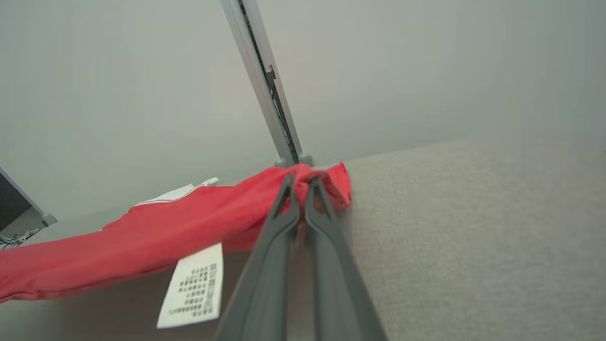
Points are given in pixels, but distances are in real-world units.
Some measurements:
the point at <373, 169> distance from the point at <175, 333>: 306 mm
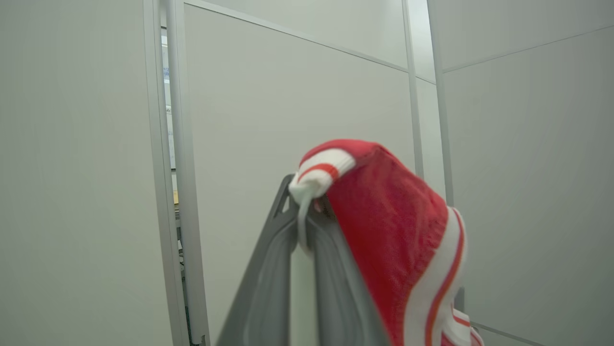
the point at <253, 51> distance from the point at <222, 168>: 275 mm
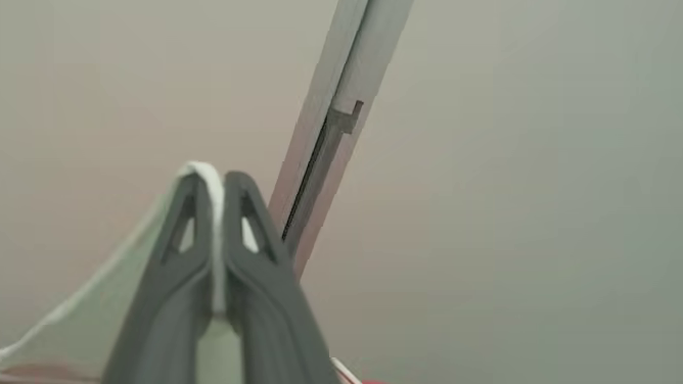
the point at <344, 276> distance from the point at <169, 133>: 271 mm
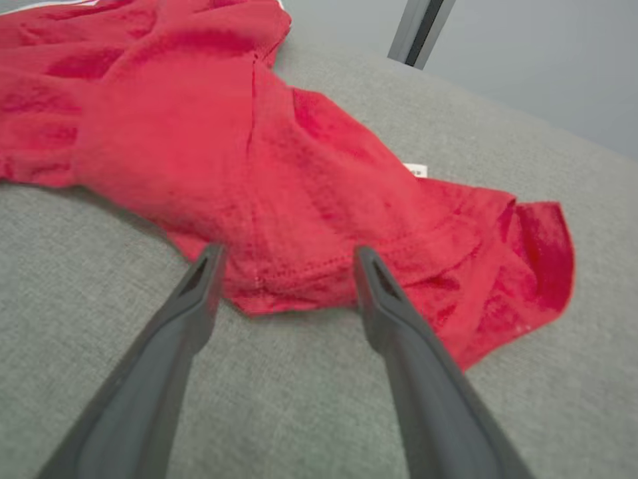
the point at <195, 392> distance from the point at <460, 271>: 108 mm
